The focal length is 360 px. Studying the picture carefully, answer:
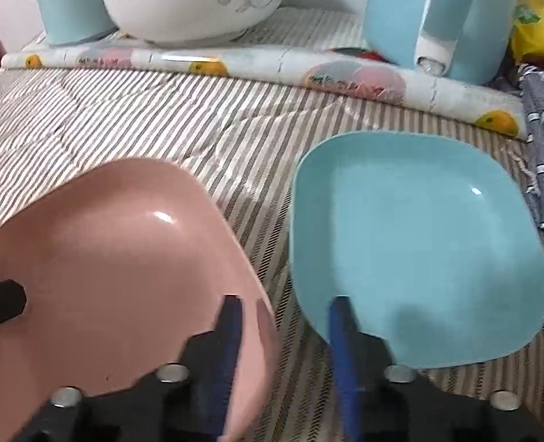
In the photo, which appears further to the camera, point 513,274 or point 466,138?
point 466,138

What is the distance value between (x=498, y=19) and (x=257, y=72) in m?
0.214

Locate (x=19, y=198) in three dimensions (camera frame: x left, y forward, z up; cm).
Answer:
(19.8, 22.7, 1.7)

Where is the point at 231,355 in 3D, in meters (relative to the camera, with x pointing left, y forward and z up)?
(0.011, 0.089, -0.035)

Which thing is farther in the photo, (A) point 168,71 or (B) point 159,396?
(A) point 168,71

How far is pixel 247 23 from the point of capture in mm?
287

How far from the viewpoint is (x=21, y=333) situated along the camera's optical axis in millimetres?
137

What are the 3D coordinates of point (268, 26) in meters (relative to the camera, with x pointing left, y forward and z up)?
(0.005, 0.351, 0.215)

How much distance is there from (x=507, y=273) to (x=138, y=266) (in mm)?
198

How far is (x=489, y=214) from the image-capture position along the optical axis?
0.190 metres

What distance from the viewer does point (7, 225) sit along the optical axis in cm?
14.5

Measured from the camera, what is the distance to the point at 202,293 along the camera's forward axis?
0.525 ft

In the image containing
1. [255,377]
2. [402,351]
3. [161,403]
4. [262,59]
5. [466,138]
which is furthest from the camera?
[262,59]

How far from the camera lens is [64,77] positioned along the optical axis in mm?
322

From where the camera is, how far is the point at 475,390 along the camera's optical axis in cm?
14.6

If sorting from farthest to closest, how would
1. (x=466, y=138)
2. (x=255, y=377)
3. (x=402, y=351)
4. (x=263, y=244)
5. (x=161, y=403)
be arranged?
(x=466, y=138) → (x=263, y=244) → (x=402, y=351) → (x=255, y=377) → (x=161, y=403)

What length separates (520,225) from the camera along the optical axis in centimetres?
17.0

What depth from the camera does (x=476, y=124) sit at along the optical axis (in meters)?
0.245

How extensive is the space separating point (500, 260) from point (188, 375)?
0.588ft

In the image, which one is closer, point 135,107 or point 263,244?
point 263,244

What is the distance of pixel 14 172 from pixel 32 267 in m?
0.145

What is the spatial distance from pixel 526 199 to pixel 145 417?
263 mm

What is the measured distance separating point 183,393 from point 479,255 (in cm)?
17.8
